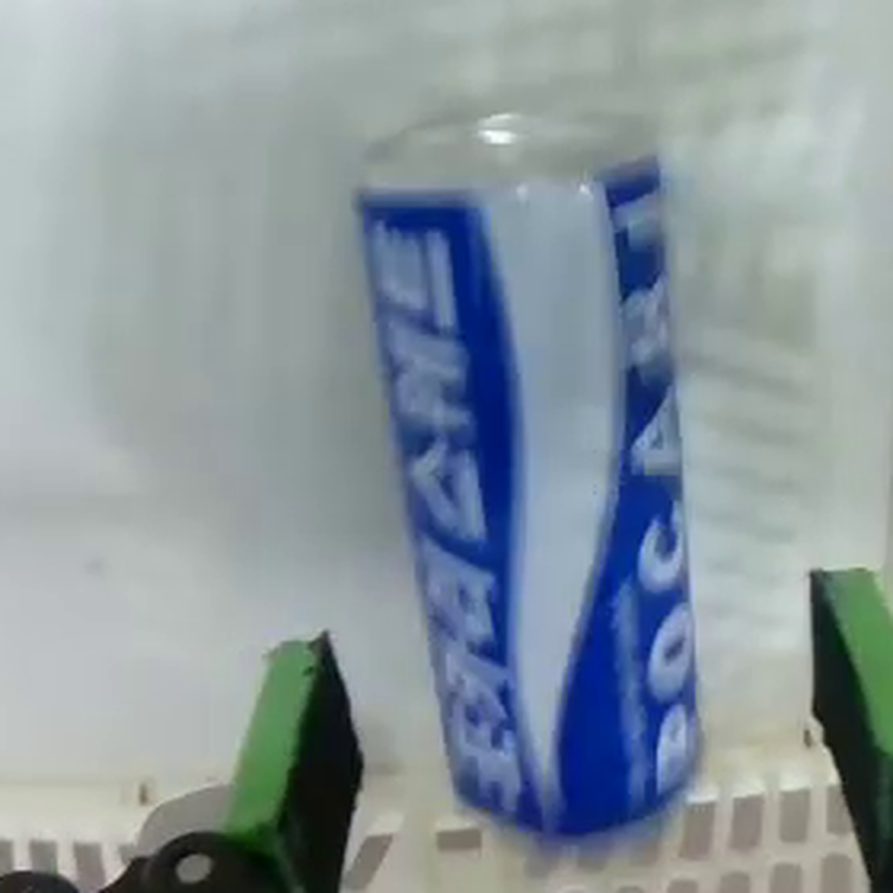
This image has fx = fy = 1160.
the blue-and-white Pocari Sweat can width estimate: 5 centimeters.
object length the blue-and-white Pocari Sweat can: 14 centimeters.
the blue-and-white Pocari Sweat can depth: 19 centimeters.
